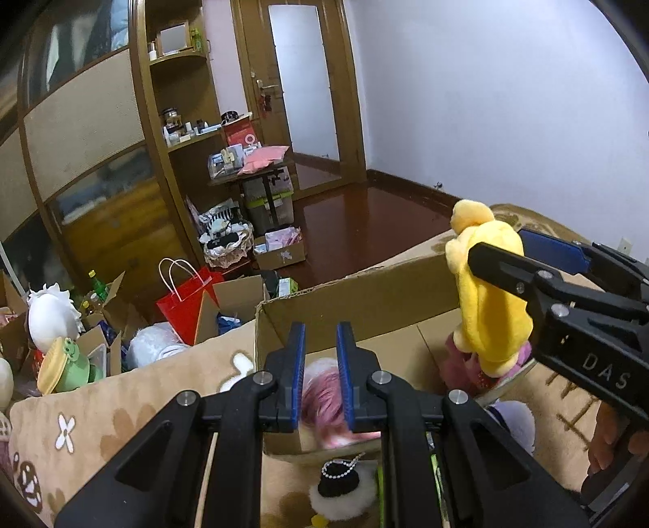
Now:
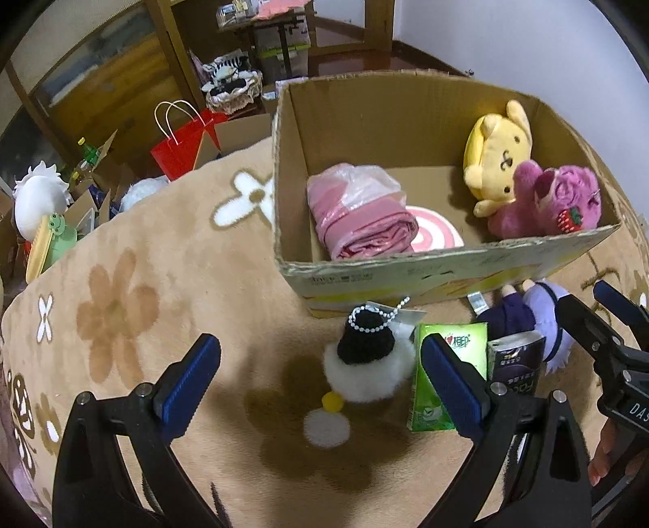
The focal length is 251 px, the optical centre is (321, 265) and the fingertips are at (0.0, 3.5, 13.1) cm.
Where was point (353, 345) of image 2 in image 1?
[327, 486]
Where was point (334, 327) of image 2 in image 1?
[314, 474]
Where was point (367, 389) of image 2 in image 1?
[341, 511]
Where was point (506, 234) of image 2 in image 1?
[449, 385]
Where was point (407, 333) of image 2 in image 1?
[368, 473]
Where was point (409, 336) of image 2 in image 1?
[370, 475]
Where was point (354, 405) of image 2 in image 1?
[334, 522]
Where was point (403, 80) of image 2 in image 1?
[350, 283]
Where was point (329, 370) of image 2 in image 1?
[313, 501]
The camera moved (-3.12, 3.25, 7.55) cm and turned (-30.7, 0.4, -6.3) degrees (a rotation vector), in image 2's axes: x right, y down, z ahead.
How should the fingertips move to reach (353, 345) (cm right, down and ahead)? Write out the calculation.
In image 1: (327, 486)
Lens distortion: too large to triangulate
Estimated depth ≈ 14.7 cm
Right of the camera ≈ 2.0 cm
Down from the camera ≈ 4.9 cm
Offset = (right, down, depth) − fingertips = (2.0, 4.9, 14.7) − (0.0, 3.5, 13.1) = (2.0, 1.4, 1.6) cm
Is that point where the fingertips would close? maybe
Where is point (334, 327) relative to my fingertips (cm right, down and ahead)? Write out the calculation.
In image 1: (314, 474)
Lens distortion: too large to triangulate
Estimated depth ≈ 18.4 cm
Right of the camera = (x − centre x) × depth / focal length = (334 − 321) × 18.4 / 251 = 1.0 cm
Down from the camera = (y − centre y) × depth / focal length = (327 − 265) × 18.4 / 251 = 4.5 cm
Offset = (right, down, depth) − fingertips = (1.0, 4.5, 18.4) − (0.0, 3.5, 13.1) = (1.0, 1.0, 5.3) cm
Is that point where the fingertips would close? no
